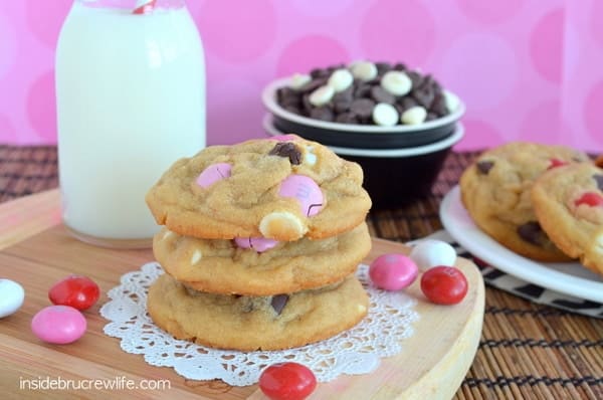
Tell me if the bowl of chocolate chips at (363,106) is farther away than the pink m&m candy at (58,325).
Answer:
yes
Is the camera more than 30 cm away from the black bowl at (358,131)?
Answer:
yes
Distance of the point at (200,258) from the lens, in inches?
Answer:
around 16.5 in
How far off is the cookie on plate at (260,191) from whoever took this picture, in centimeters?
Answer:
around 41.5 cm
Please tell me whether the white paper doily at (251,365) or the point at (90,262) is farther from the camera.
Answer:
the point at (90,262)
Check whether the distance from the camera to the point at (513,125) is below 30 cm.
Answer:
no
